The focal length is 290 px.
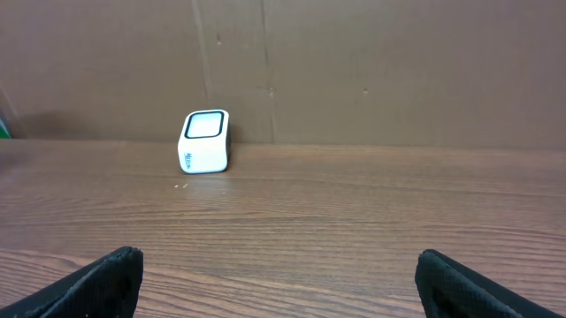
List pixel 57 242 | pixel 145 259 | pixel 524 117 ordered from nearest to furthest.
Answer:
pixel 145 259 → pixel 57 242 → pixel 524 117

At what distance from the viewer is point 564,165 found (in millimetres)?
482

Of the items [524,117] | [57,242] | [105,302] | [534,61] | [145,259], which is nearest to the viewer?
[105,302]

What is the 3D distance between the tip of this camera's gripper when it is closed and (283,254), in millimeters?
262

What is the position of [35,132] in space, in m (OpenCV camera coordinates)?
(-0.706, -0.075, 0.820)

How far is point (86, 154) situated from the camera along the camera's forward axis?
2.216 ft

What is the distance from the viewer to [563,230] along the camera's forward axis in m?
0.349

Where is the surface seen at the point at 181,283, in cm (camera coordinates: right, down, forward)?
(-10.9, 13.9, 31.5)

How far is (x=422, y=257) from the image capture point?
92 millimetres

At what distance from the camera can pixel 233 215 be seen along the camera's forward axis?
0.422 meters

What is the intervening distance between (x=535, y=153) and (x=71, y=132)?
3.576 feet

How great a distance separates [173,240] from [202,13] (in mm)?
440

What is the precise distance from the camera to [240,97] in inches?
24.81

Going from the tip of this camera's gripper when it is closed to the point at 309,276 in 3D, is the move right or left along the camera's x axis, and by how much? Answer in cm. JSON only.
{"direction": "right", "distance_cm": 3.2}

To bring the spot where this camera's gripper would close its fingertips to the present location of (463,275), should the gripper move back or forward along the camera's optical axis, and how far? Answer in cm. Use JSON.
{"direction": "back", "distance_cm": 2.2}

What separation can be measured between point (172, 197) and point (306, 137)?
306mm

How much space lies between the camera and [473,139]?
0.561 m

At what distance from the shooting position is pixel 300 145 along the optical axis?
2.085 ft

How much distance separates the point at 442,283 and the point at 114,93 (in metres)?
0.793

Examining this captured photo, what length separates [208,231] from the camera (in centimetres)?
39.1

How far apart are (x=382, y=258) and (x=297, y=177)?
21.4 cm

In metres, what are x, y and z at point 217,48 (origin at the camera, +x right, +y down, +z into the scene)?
(-0.129, -0.227, 0.592)

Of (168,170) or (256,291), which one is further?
(168,170)

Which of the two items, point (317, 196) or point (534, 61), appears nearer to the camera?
point (317, 196)

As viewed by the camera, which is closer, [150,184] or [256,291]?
[256,291]

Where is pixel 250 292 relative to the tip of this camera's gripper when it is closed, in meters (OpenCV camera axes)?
(-0.031, 0.106, 0.203)

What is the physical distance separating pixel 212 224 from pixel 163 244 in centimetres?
6.8
